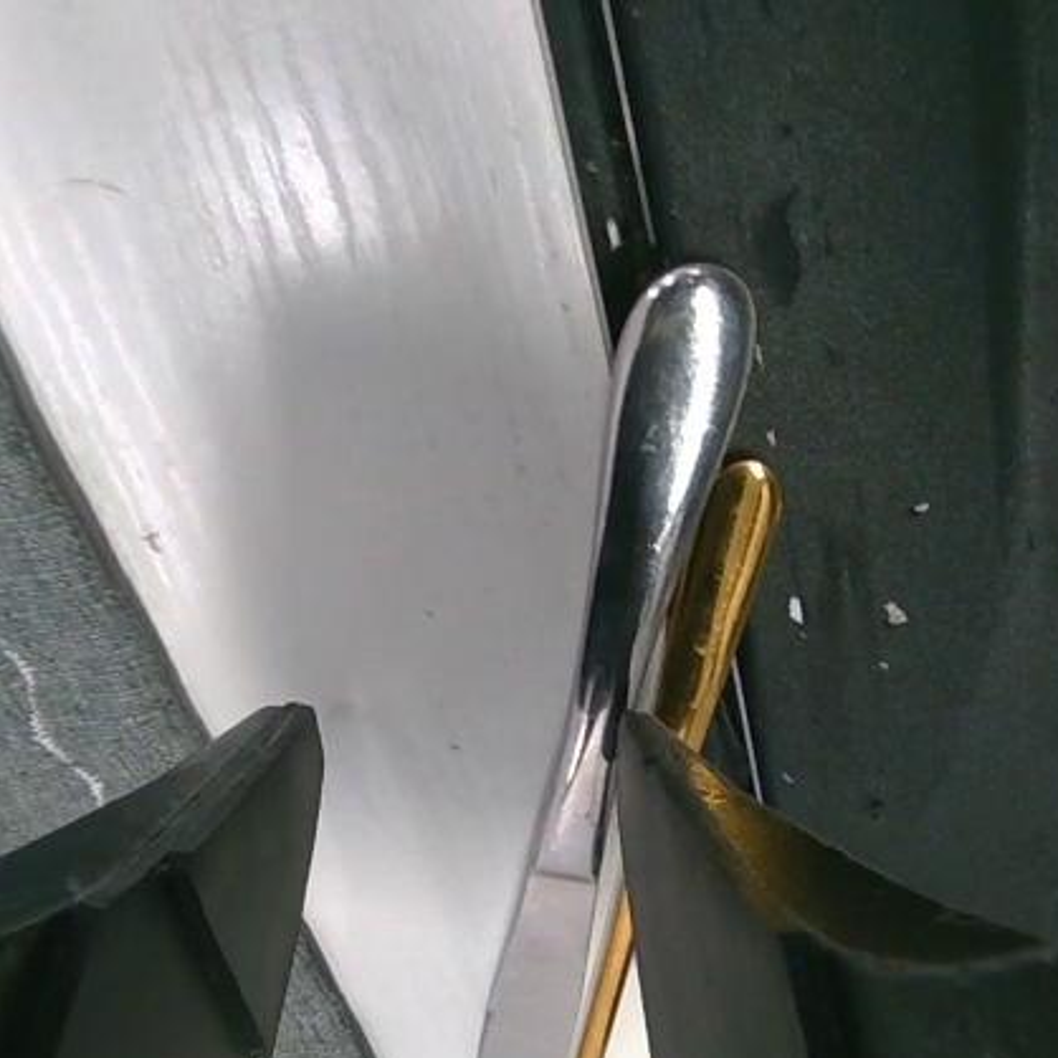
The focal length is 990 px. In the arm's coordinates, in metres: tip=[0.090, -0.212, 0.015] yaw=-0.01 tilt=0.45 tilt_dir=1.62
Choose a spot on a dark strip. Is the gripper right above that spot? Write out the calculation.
Dark strip: pixel (940, 380)
Where the gripper would land: (467, 703)
Gap right in the image ≈ 0.064 m
Gap up in the image ≈ 0.051 m
Image right, in the arm's axes = (cos(yaw), sin(yaw)) = (cos(-0.01), sin(-0.01)) = (1.000, -0.010)
Image up, in the arm's axes = (-sin(yaw), cos(yaw)) = (0.010, 1.000)
Move = gap right × image right + gap up × image up = 0.064 × (1.000, -0.010) + 0.051 × (0.010, 1.000) = (0.065, 0.050) m
Target = tip + move = (0.090, -0.212) + (0.065, 0.050) = (0.155, -0.162) m
Distance to move = √(0.065² + 0.050²) = 0.082 m
Lined up (within 0.02 m)? 0.082 ≥ 0.02, so no
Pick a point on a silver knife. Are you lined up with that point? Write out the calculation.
Silver knife: pixel (623, 631)
Where the gripper would land: (467, 703)
Gap right in the image ≈ 0.024 m
Gap up in the image ≈ 0.014 m
Image right, in the arm's axes = (cos(yaw), sin(yaw)) = (cos(-0.01), sin(-0.01)) = (1.000, -0.010)
Image up, in the arm's axes = (-sin(yaw), cos(yaw)) = (0.010, 1.000)
Move = gap right × image right + gap up × image up = 0.024 × (1.000, -0.010) + 0.014 × (0.010, 1.000) = (0.024, 0.014) m
Target = tip + move = (0.090, -0.212) + (0.024, 0.014) = (0.114, -0.198) m
Distance to move = √(0.024² + 0.014²) = 0.028 m
Lined up (within 0.02 m)? 0.028 ≥ 0.02, so no
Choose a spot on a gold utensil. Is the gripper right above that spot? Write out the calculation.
Gold utensil: pixel (709, 583)
Where the gripper would land: (467, 703)
Gap right in the image ≈ 0.036 m
Gap up in the image ≈ 0.021 m
Image right, in the arm's axes = (cos(yaw), sin(yaw)) = (cos(-0.01), sin(-0.01)) = (1.000, -0.010)
Image up, in the arm's axes = (-sin(yaw), cos(yaw)) = (0.010, 1.000)
Move = gap right × image right + gap up × image up = 0.036 × (1.000, -0.010) + 0.021 × (0.010, 1.000) = (0.036, 0.021) m
Target = tip + move = (0.090, -0.212) + (0.036, 0.021) = (0.126, -0.191) m
Distance to move = √(0.036² + 0.021²) = 0.042 m
Lined up (within 0.02 m)? 0.042 ≥ 0.02, so no
